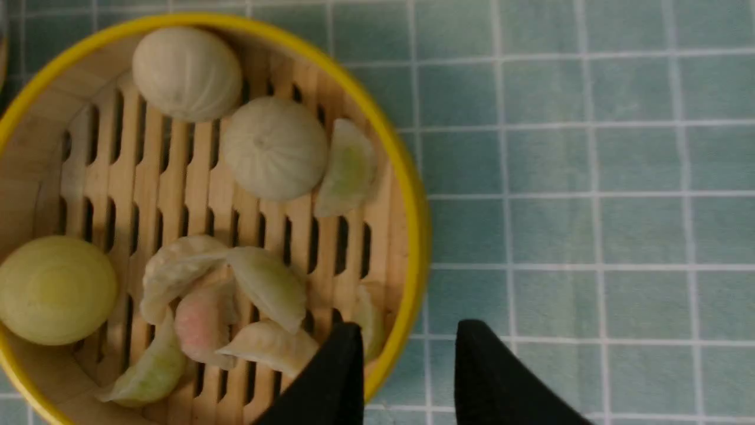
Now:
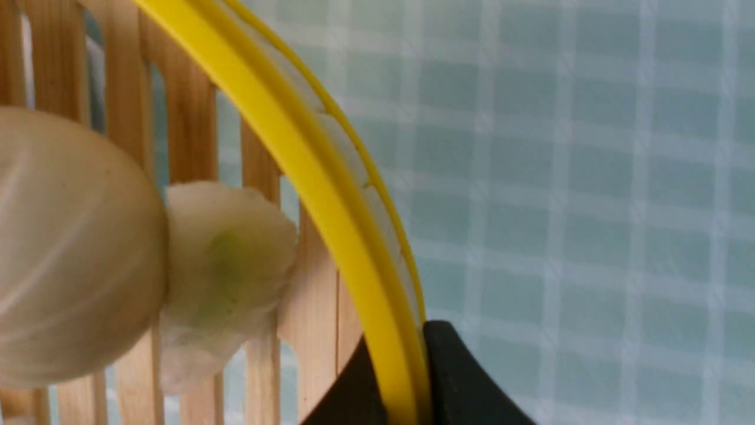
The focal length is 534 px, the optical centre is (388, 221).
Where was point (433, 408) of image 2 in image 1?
on the gripper
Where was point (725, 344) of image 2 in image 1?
[698, 203]
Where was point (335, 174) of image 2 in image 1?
moved
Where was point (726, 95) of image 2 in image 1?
out of view
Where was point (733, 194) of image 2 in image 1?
[683, 40]
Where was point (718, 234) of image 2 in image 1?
[673, 86]
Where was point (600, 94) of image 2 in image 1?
out of view
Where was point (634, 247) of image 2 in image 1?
[585, 114]
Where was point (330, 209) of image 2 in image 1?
moved
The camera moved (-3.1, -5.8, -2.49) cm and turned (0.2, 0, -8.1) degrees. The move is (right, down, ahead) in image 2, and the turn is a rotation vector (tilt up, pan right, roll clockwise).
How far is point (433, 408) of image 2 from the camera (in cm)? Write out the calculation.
Same point in image 1: it moves with the camera, so can't triangulate
Depth ~ 9.0 cm
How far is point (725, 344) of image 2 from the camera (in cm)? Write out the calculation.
Same point in image 1: (698, 203)
Lens distortion: small
Corrected for the turn = (698, 203) rotated by (-0.2, 0, 8.1) degrees = (697, 249)
Disparity in y = 249 - 344 = -95 px
Pixels from centre = 249 - 221 = 28 px
Depth = (focal length * move down - pixels from centre * move ahead) / disparity = (534 * (-5.8) - 28 * (-2.49)) / (-95) = (-3097.2 - (-69.72)) / (-95) = -3027.48 / (-95) = 31.9 cm
